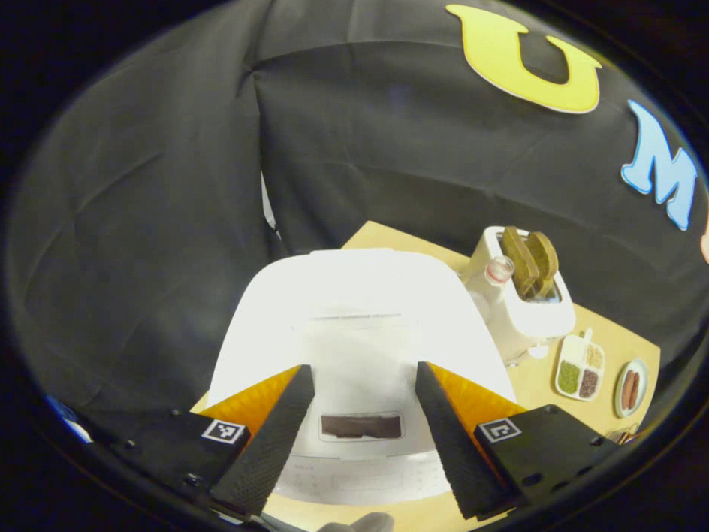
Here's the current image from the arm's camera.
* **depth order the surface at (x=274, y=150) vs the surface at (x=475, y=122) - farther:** surface at (x=274, y=150)
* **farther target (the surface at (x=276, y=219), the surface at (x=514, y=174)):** surface at (x=276, y=219)
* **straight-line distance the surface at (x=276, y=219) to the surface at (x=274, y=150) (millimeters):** 317
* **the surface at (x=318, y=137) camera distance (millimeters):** 518
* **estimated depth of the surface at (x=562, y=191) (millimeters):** 341
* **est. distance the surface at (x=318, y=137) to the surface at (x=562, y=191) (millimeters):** 590
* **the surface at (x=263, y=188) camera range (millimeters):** 737
